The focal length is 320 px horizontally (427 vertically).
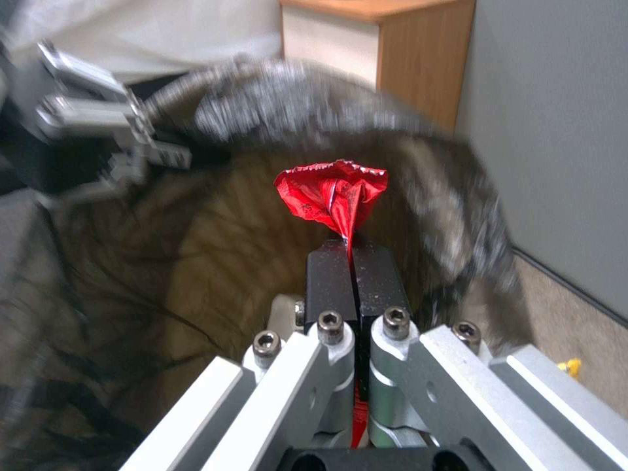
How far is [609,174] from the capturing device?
0.615 metres

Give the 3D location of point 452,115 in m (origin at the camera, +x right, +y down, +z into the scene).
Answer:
(0.378, -0.246, 0.873)

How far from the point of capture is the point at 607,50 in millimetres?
544

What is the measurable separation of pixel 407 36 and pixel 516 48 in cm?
23.6

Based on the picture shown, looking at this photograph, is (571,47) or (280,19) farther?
(280,19)

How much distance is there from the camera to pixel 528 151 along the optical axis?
73.6cm

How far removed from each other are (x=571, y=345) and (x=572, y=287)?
14.4 centimetres

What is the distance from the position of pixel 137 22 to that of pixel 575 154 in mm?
936

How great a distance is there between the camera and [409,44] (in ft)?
2.209

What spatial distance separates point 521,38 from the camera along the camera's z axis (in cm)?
65.1

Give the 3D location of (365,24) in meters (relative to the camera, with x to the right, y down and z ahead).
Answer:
(0.101, -0.320, 0.642)

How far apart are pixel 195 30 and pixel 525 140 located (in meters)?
0.785

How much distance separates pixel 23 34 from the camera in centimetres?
59.0

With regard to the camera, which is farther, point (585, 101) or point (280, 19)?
point (280, 19)

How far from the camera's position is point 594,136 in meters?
0.610

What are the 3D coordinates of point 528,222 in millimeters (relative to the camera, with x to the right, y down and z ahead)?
(542, -23, 800)

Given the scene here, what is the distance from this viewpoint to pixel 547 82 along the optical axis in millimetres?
643

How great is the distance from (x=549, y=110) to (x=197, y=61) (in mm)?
784

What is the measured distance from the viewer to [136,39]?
0.667 metres

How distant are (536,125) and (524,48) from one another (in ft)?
0.424
